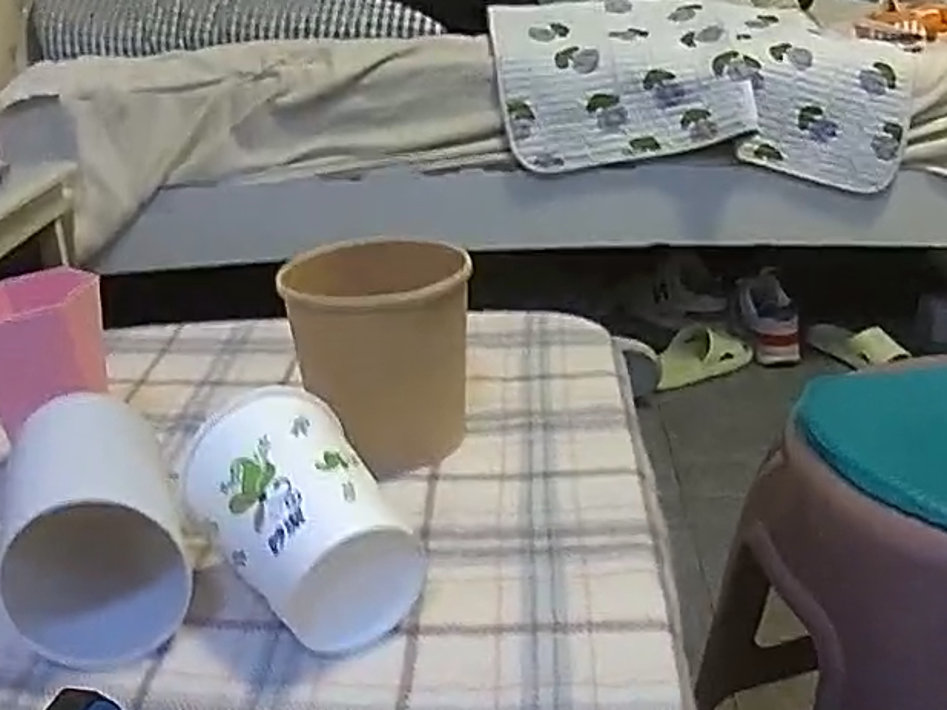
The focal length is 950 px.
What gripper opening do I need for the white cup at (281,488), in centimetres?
5.7

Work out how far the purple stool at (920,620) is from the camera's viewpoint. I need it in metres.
0.452

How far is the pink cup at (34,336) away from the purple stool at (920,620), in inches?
17.6

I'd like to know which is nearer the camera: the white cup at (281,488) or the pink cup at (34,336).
white cup

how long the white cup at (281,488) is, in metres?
0.098

